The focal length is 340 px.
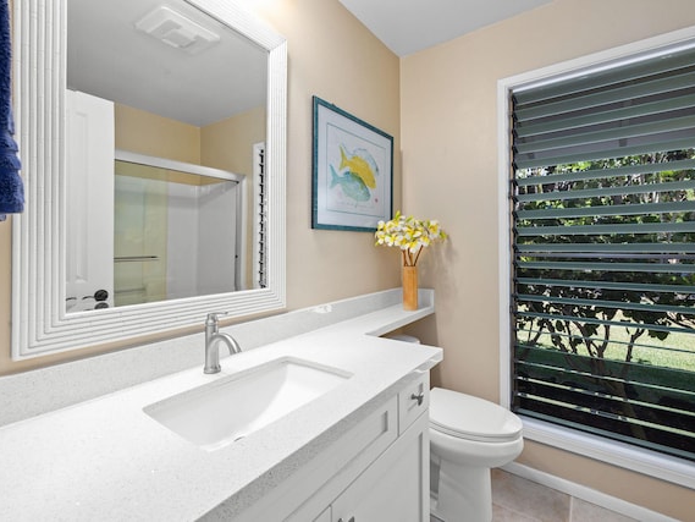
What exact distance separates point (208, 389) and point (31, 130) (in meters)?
0.73

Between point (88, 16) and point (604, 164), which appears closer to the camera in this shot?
point (88, 16)

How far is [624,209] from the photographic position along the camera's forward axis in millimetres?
1538

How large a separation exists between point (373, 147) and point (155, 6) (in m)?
1.17

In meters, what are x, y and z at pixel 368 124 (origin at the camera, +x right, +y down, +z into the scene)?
(0.12, -0.76, 1.90)

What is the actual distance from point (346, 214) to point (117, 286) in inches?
41.5

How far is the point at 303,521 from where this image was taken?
68 cm

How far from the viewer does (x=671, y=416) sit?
4.84ft

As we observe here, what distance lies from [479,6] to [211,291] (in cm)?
189

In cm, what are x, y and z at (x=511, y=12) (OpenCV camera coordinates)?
(86, -130, 178)

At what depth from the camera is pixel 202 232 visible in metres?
1.12

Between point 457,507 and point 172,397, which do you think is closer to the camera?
point 172,397

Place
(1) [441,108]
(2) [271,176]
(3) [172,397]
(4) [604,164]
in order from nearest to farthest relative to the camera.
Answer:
1. (3) [172,397]
2. (2) [271,176]
3. (4) [604,164]
4. (1) [441,108]

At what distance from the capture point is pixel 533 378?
5.95 ft

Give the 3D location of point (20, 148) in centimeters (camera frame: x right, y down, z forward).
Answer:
(-71, -24, 77)

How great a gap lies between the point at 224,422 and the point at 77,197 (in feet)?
2.27

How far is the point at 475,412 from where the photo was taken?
1.56m

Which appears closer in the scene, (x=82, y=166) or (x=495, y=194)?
(x=82, y=166)

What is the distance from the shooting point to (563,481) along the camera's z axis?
5.46 ft

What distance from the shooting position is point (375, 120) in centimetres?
198

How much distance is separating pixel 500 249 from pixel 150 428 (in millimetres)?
1712

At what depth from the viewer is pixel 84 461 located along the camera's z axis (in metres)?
0.60

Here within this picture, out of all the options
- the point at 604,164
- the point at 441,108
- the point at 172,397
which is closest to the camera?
the point at 172,397
